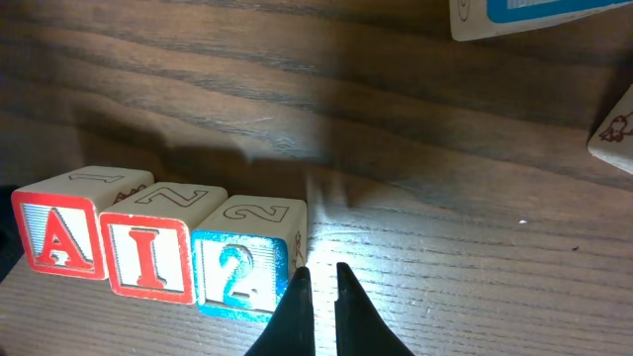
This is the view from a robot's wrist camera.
From the end effector fingertips to the cube at 148,222 it is 2.1 inches.
With respect to the fingers, the block at 249,240 is located on the left.
In the tool frame, the up-or-down offset from the tool line to the block at 249,240 is 0.7 inches up.
The estimated depth of the block at 249,240 from the camera is 3.6 inches.
